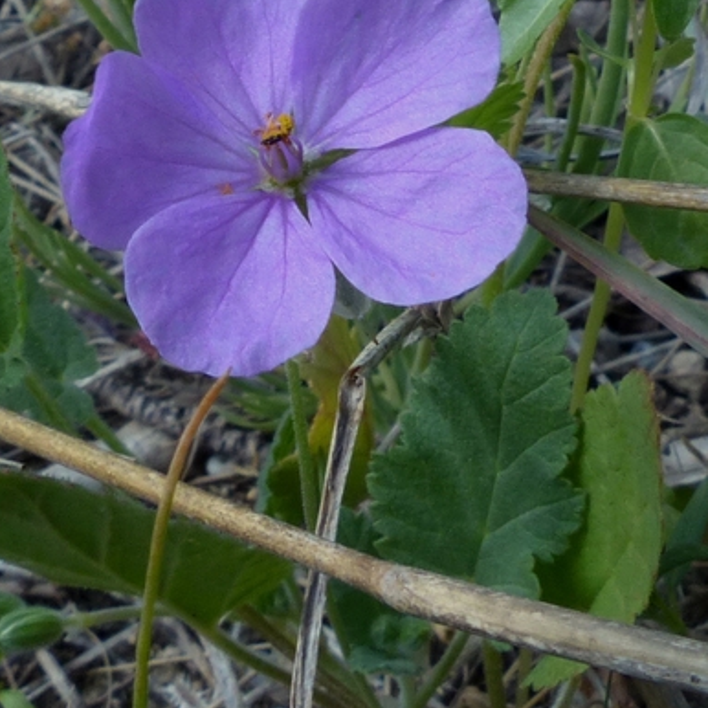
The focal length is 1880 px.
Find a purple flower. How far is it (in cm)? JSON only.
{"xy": [288, 143], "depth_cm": 13.8}
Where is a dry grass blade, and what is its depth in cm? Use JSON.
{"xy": [334, 494], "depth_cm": 13.3}
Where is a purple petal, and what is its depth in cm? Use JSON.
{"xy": [222, 17], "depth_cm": 13.6}
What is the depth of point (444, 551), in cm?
13.8
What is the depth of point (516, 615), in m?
0.118
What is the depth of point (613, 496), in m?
0.136
